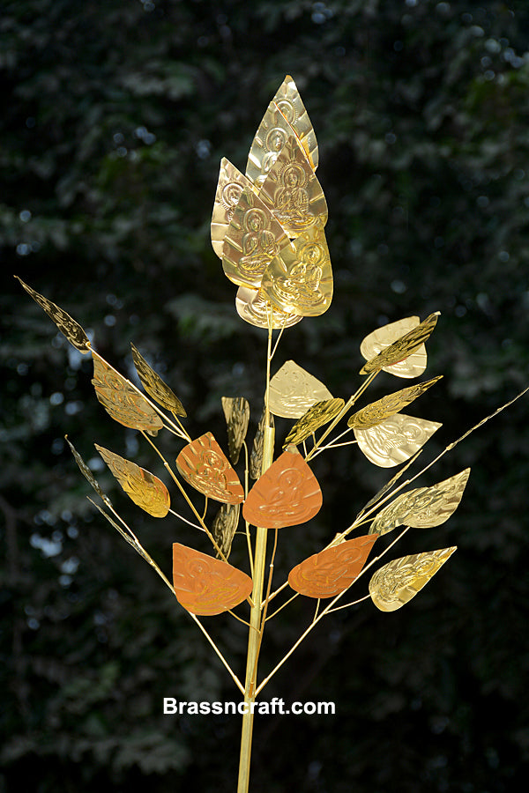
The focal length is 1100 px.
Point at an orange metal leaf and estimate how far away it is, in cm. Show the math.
Location: (331, 568)
Edges: (294, 589), (376, 537)
Apparent size = √((376 - 294)² + (589 - 537)²) = 97 px
Actual size ≈ 7.0 cm
Distance from the camera = focal length · actual size / apparent size = 1100 · 7.0 / 97 = 79.4 cm
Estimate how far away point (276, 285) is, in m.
0.815
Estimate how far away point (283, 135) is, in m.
0.831
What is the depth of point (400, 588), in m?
0.777
